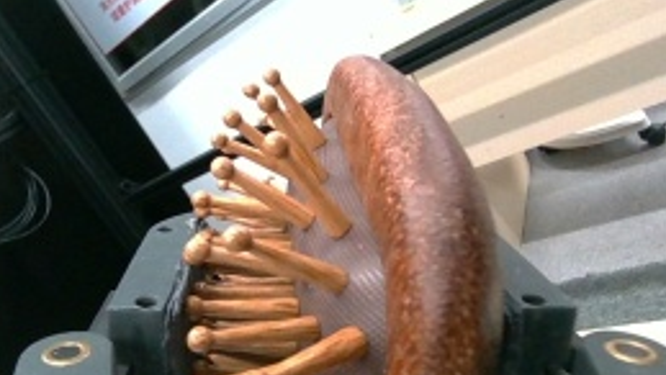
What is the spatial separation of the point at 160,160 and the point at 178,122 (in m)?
0.230

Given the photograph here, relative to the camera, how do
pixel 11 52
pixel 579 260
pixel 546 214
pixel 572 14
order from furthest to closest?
pixel 546 214, pixel 579 260, pixel 11 52, pixel 572 14

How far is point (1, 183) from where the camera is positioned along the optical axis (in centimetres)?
130.8

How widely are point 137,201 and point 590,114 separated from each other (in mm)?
1076

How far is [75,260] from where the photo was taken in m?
1.381

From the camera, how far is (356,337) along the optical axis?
0.080 meters

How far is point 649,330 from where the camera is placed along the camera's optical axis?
14.15 inches

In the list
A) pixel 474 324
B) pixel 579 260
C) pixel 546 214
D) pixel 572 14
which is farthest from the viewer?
pixel 546 214

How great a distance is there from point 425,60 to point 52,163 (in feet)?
3.198

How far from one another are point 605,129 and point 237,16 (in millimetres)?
1090

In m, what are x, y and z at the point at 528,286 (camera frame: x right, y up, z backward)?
(0.029, -0.015, -0.088)

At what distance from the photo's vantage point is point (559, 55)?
3.994ft

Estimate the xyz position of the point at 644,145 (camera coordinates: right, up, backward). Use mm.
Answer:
(871, 116, -1695)

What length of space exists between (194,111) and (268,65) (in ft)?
0.915

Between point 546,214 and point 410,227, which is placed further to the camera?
point 546,214

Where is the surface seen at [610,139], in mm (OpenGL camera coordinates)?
(808, 136, -1755)

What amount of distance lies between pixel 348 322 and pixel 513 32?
1.234m

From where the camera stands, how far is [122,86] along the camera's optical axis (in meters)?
1.543

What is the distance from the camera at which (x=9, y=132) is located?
1.304 meters

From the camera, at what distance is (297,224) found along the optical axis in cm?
10.2

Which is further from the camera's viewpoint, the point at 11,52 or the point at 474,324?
the point at 11,52

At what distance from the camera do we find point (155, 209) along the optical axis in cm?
142.3
